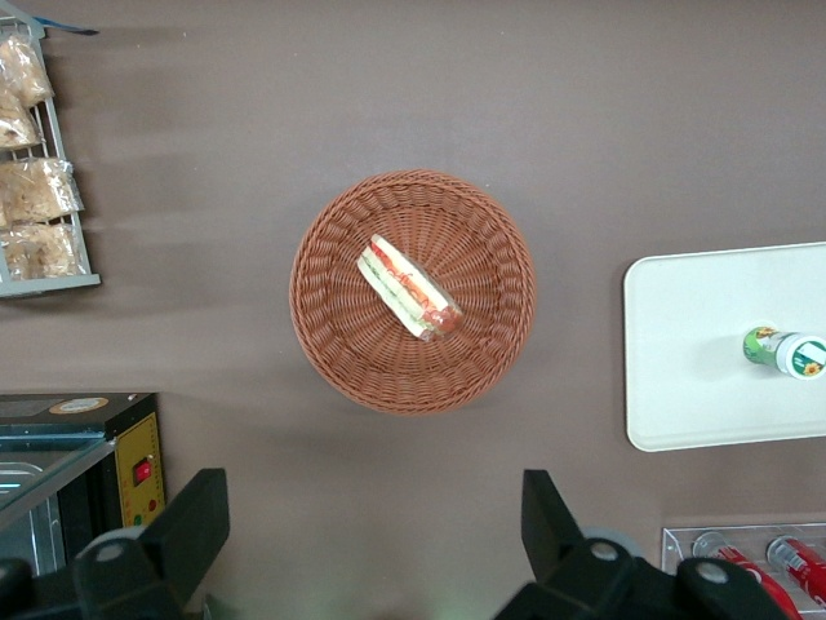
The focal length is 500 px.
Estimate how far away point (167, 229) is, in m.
0.614
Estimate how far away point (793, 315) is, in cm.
64.8
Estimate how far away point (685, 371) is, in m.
0.653
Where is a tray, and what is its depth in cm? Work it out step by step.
Pixel: (697, 348)
Opposite edges: (718, 250), (734, 444)
Apparent size = √((734 - 718)² + (444 - 250)²) = 195 px
Actual size ≈ 25.9 cm
Depth = focal length · actual size / apparent size = 500 · 25.9 / 195 = 66.4 cm
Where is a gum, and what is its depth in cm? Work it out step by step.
Pixel: (785, 350)
Opposite edges: (780, 373), (788, 332)
Apparent size = √((788 - 780)² + (373 - 332)²) = 42 px
Actual size ≈ 4.8 cm
Depth = focal length · actual size / apparent size = 500 · 4.8 / 42 = 57.1 cm
